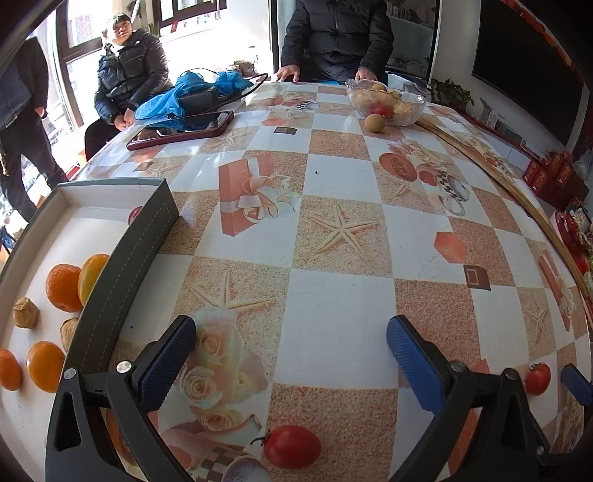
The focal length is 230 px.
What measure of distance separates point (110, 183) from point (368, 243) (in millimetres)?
218

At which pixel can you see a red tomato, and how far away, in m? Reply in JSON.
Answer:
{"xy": [292, 446], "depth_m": 0.064}

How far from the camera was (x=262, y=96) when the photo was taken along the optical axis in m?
0.343

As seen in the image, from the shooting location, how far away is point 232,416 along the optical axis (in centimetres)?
8.5

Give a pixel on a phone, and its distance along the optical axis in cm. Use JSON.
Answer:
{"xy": [182, 130], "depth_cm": 25.0}

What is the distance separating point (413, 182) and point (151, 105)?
1.468 ft

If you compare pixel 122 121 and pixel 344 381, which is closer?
pixel 344 381

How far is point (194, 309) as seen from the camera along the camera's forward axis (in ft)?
0.385

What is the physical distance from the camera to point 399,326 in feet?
0.314

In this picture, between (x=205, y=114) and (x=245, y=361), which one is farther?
(x=205, y=114)

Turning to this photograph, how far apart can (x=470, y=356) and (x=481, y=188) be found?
206 millimetres

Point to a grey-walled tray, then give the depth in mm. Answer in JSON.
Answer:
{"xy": [126, 274], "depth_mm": 112}

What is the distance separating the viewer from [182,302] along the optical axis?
119 mm

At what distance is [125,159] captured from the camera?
23.4cm

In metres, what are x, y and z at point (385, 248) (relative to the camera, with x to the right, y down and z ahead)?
(0.062, -0.003, 0.141)

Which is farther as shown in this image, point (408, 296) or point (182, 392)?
point (408, 296)

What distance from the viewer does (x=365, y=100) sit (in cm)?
24.2

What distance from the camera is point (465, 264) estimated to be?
0.437ft

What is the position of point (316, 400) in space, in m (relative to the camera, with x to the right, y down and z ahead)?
(0.012, 0.069, 0.091)

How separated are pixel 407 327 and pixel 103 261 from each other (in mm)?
168
